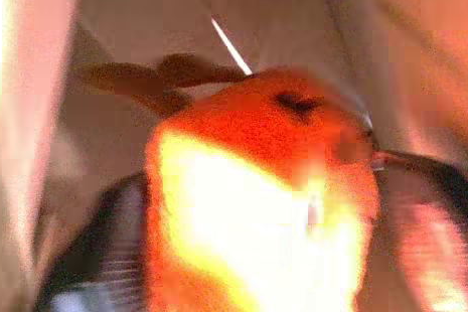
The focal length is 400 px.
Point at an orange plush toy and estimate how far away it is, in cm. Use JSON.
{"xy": [262, 212], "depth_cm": 7.8}
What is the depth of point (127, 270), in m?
0.078
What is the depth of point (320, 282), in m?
0.086
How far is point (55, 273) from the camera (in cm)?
6.8
